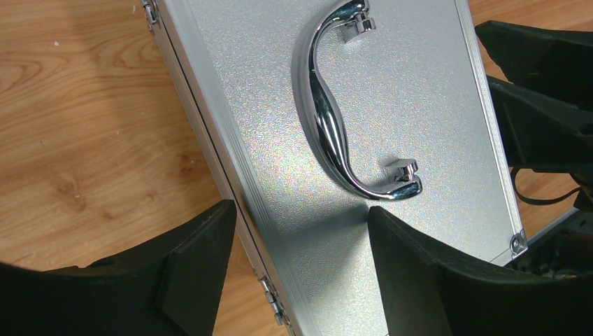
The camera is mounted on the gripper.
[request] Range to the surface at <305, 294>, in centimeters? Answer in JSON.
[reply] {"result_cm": 13.7}
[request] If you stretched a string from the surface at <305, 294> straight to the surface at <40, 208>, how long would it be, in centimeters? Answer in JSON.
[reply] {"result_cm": 22.7}
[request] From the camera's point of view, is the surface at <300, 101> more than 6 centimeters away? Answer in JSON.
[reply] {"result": true}
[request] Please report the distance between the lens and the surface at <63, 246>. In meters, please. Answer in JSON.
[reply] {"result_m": 0.238}
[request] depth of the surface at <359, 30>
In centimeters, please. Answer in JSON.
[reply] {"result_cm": 13.6}
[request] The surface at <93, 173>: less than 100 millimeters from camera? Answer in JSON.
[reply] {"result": false}
